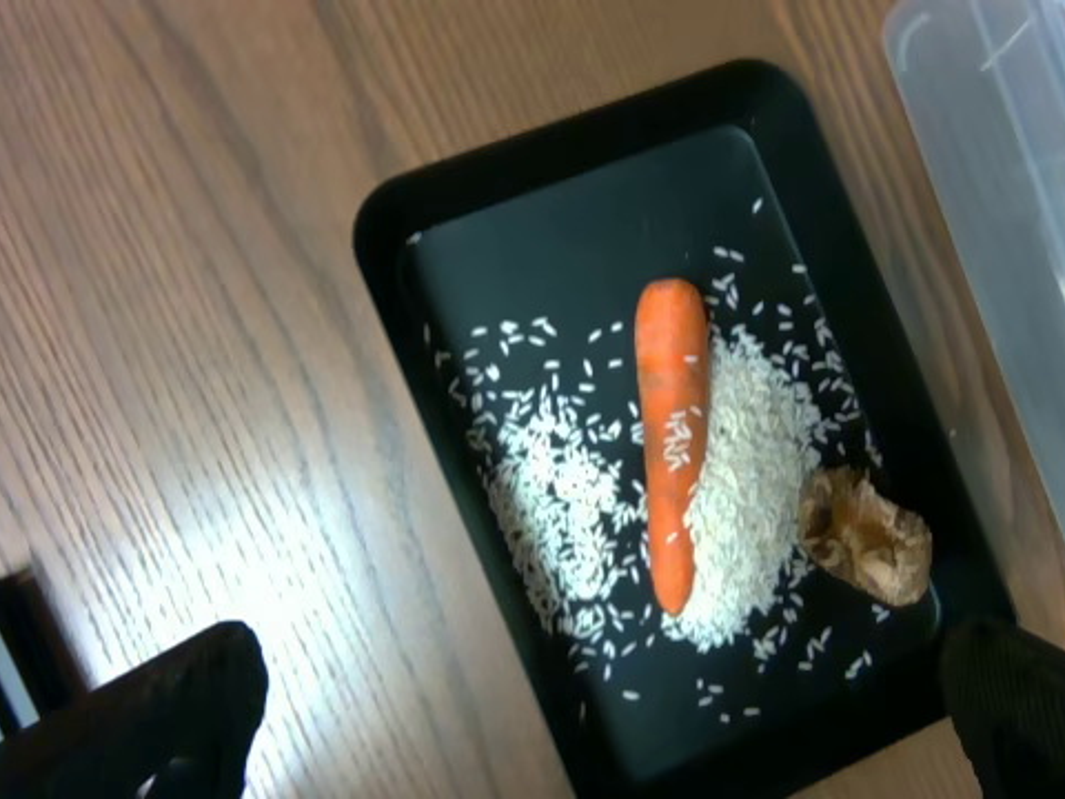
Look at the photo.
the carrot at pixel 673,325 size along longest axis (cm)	13.0
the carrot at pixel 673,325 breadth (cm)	2.4
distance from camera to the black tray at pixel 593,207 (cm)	30.9
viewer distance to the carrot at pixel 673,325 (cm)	28.7
